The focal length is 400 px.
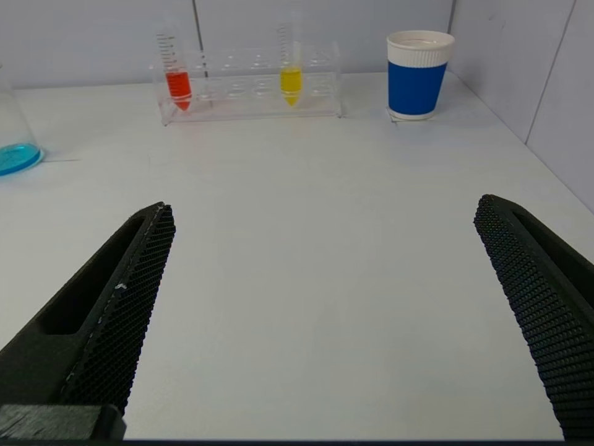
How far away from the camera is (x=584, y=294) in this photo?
89 mm

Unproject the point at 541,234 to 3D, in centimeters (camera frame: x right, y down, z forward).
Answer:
(6.2, 0.3, 10.2)

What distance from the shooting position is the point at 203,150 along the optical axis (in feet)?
1.539

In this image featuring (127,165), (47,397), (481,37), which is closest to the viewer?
(47,397)

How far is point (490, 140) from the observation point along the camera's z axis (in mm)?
461

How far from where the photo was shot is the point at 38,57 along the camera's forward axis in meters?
0.654

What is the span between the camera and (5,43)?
638mm

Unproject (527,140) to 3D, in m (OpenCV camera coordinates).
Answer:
(0.256, -0.092, 0.448)

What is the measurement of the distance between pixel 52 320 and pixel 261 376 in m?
0.174

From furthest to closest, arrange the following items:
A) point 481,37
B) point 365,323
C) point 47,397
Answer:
1. point 481,37
2. point 365,323
3. point 47,397

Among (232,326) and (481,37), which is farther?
(481,37)

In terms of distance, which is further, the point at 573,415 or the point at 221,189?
the point at 221,189

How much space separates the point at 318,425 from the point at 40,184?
38.6 cm

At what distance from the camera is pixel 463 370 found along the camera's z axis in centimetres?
23.5

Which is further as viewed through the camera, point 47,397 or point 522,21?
point 522,21

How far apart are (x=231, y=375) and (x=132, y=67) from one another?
23.62 inches

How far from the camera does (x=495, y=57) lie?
510mm

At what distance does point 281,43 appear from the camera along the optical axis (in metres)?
0.646

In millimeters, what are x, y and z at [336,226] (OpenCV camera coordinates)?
(34, 3, 347)

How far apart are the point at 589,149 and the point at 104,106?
0.603 metres

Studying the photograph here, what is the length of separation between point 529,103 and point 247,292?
373mm

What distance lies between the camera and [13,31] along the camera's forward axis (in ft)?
2.062
